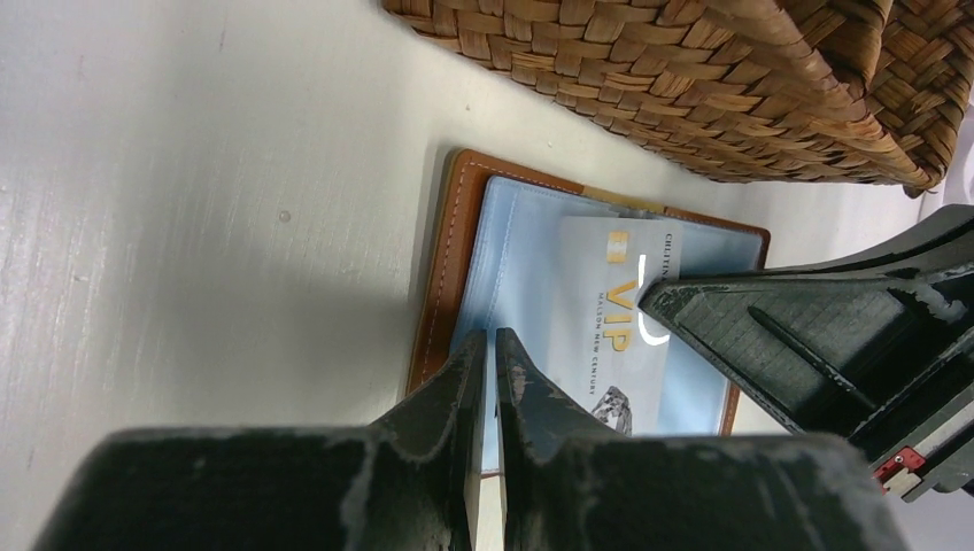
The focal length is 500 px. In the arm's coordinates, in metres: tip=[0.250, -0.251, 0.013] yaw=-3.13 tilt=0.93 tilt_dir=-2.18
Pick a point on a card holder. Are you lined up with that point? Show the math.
Card holder: at (517, 264)
Going straight down, the gripper lands at: (470, 332)
Error right in the image ≈ 0.013 m
Error up in the image ≈ 0.021 m
Image right, in the arm's axes = (cos(yaw), sin(yaw)) = (cos(-3.13), sin(-3.13)) = (-1.000, -0.012)
Image up, in the arm's axes = (-sin(yaw), cos(yaw)) = (0.012, -1.000)
Move = error right × image right + error up × image up = 0.013 × (-1.000, -0.012) + 0.021 × (0.012, -1.000) = (-0.013, -0.021) m
Goal = tip + move = (0.250, -0.251) + (-0.013, -0.021) = (0.237, -0.272) m
Distance to move = √((-0.013)² + (-0.021)²) = 0.025 m
Lined up (within 0.02 m)? 0.025 ≥ 0.02, so no
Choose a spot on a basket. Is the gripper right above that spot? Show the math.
Basket: at (689, 80)
Going straight down, the gripper lands at: (470, 332)
Error right in the image ≈ 0.027 m
Error up in the image ≈ 0.070 m
Image right, in the arm's axes = (cos(yaw), sin(yaw)) = (cos(-3.13), sin(-3.13)) = (-1.000, -0.012)
Image up, in the arm's axes = (-sin(yaw), cos(yaw)) = (0.012, -1.000)
Move = error right × image right + error up × image up = 0.027 × (-1.000, -0.012) + 0.070 × (0.012, -1.000) = (-0.026, -0.070) m
Goal = tip + move = (0.250, -0.251) + (-0.026, -0.070) = (0.224, -0.321) m
Distance to move = √((-0.026)² + (-0.070)²) = 0.075 m
Lined up (within 0.02 m)? 0.075 ≥ 0.02, so no
